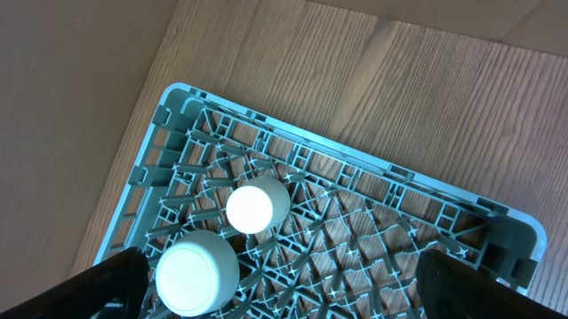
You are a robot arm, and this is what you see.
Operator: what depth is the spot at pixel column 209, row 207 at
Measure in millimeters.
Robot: 486 mm.
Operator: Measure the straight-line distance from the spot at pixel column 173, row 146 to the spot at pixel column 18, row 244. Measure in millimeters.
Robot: 283 mm.
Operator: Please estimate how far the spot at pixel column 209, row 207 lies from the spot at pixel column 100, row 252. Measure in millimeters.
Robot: 167 mm.
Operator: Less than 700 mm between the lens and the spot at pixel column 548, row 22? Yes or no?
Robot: Yes.
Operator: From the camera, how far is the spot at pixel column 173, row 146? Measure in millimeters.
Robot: 471 mm.
